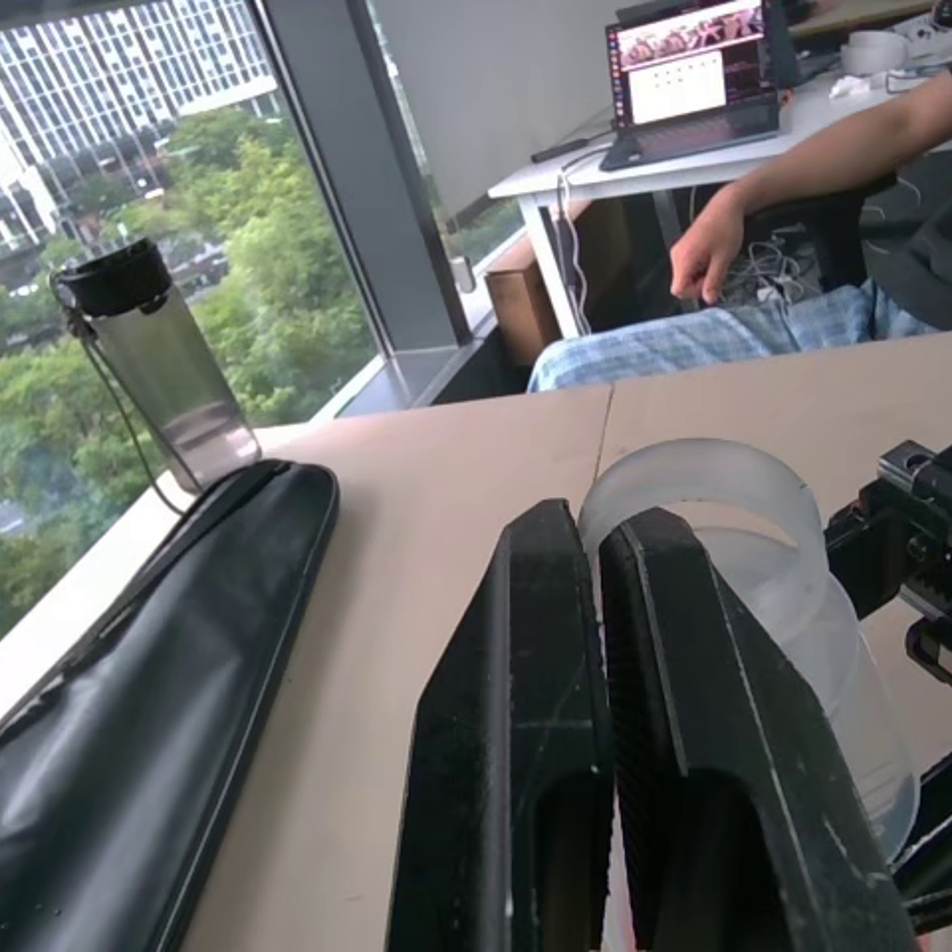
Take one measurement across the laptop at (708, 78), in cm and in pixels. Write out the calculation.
Actual size ≈ 23.9 cm
Endpoints: (612, 93), (769, 69)
Apparent size = √((769 - 612)² + (93 - 69)²) = 159 px
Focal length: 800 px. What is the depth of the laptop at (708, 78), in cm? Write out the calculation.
Distance from the camera = focal length × actual size / apparent size = 800 × 23.9 / 159 = 120.3 cm
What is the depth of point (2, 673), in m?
0.456
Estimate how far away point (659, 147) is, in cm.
112.4
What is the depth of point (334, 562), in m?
0.469
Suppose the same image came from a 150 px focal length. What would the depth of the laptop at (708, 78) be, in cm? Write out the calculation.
Distance from the camera = focal length × actual size / apparent size = 150 × 23.9 / 159 = 22.5 cm
